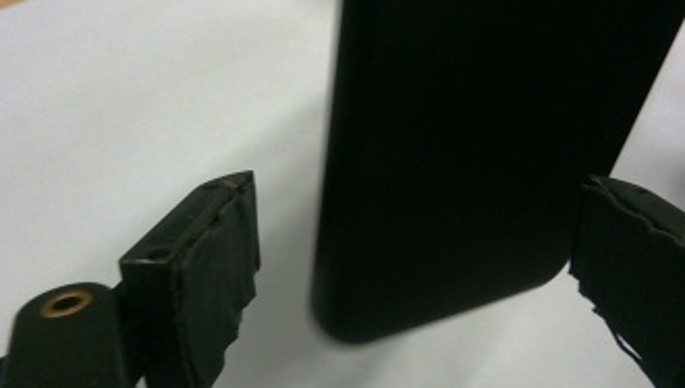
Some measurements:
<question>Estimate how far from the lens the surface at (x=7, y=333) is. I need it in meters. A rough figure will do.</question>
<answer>0.19 m</answer>
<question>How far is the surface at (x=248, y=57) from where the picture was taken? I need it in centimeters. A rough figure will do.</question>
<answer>31 cm</answer>
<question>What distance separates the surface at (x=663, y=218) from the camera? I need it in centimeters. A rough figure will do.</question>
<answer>7 cm</answer>
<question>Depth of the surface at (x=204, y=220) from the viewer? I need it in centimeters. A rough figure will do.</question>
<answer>8 cm</answer>
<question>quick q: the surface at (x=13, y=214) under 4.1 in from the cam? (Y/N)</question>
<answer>N</answer>
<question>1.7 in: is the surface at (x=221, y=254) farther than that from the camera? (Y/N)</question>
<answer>Y</answer>
